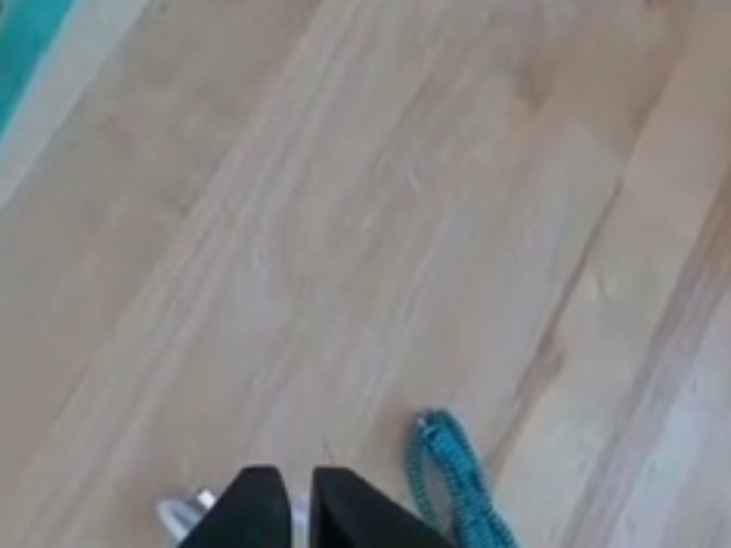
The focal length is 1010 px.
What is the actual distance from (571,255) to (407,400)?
95 mm

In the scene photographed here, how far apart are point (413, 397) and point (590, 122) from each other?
5.41 inches

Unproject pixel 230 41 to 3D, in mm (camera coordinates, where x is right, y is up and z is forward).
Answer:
(-44, 75, 325)

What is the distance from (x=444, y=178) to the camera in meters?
0.370

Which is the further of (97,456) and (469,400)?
(469,400)

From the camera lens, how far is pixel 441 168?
1.211ft

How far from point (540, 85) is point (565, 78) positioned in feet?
0.044

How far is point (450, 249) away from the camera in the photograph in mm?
369

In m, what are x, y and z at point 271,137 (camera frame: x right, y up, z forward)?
(-0.032, 0.044, 0.330)

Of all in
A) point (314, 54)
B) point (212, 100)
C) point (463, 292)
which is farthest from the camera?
point (463, 292)

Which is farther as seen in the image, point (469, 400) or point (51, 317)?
point (469, 400)

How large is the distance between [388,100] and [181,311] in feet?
0.360

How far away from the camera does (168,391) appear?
301 mm

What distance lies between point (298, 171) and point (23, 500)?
0.138 m

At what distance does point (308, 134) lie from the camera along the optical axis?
0.338m

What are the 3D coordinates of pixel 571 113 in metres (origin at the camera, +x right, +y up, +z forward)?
(0.077, 0.062, 0.409)

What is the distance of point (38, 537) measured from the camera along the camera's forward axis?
273mm

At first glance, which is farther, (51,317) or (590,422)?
(590,422)

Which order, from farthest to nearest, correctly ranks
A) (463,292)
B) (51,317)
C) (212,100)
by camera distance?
(463,292) > (212,100) > (51,317)

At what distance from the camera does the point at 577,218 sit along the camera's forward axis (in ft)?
1.331

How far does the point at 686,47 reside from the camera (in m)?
0.449

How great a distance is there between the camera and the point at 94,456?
11.23 inches

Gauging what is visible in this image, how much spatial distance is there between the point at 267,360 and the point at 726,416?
219 mm
